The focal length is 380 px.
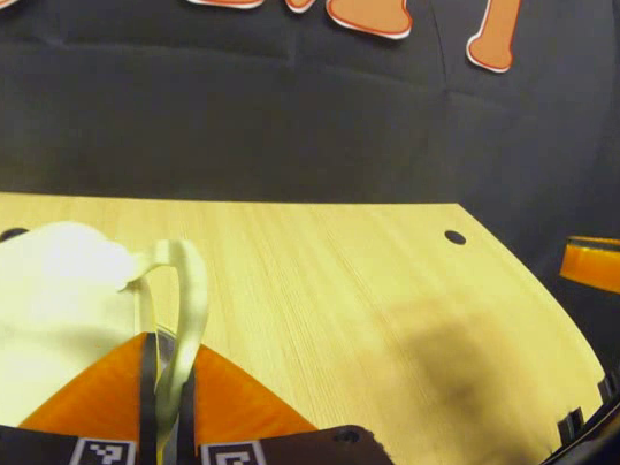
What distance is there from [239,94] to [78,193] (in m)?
0.36

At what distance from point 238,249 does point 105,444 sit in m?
0.59

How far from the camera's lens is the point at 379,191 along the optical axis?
824 mm

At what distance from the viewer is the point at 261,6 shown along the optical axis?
0.44 metres

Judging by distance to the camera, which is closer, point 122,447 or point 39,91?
point 122,447

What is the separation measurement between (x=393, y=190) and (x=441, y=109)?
23.3 cm

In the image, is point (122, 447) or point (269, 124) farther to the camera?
point (269, 124)

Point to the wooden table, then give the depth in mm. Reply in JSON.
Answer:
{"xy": [354, 303], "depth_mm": 613}

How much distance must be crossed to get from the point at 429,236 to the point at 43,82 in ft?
2.81

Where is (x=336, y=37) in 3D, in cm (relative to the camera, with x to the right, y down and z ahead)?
(6.8, -34.1, 51.7)

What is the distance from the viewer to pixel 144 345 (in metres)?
0.13

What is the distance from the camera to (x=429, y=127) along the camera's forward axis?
0.72 m

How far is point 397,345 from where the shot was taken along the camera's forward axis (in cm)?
55.6

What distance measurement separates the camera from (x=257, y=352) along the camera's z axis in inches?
18.94

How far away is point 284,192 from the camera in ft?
2.41

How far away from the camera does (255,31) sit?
465 millimetres

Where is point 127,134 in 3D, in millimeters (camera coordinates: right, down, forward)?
(-289, -180, 518)

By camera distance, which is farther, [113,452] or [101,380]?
[101,380]
